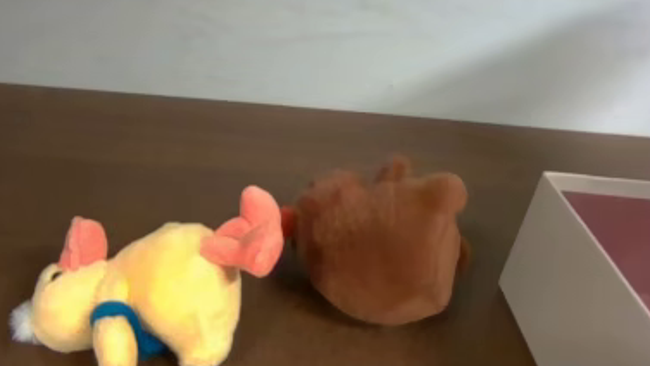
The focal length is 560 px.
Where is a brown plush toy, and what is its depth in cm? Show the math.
Pixel: (383, 251)
Endpoints: (302, 263), (456, 227)
Size in the image = sqrt((456 - 302)^2 + (263 - 227)^2) = 158 px
Physical size: about 9.5 cm
Depth = focal length * physical size / size in the image = 560 * 9.5 / 158 = 33.7 cm
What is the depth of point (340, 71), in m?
0.62
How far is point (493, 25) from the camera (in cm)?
59.4
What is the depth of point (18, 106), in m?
0.57
